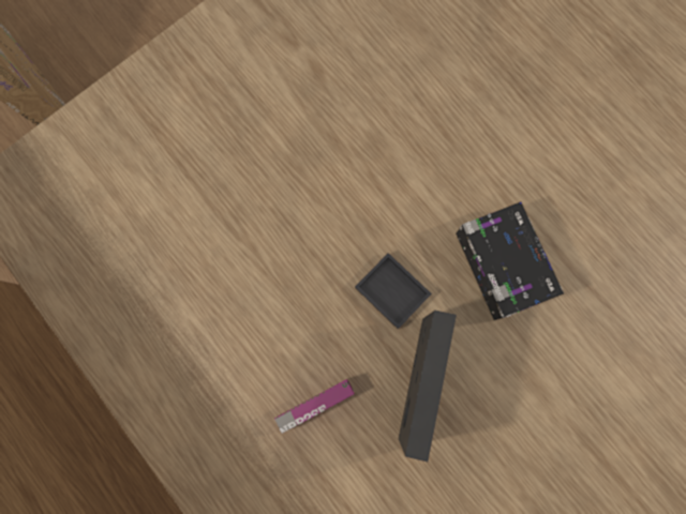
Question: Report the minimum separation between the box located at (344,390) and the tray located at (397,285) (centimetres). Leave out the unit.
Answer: 9.5

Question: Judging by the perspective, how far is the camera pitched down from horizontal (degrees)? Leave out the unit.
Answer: 80

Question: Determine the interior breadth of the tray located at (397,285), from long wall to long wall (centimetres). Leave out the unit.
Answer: 5.8

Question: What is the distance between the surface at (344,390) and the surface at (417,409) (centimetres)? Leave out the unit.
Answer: 13.5

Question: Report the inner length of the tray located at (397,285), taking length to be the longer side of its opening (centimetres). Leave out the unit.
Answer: 7.3

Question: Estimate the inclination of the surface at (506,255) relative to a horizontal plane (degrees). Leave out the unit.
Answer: 0

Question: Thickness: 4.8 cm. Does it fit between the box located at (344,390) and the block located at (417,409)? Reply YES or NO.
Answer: YES

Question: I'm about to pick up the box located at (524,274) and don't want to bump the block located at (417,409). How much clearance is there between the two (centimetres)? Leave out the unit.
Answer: 6.8

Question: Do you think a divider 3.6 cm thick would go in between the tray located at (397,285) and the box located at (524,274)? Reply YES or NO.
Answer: YES

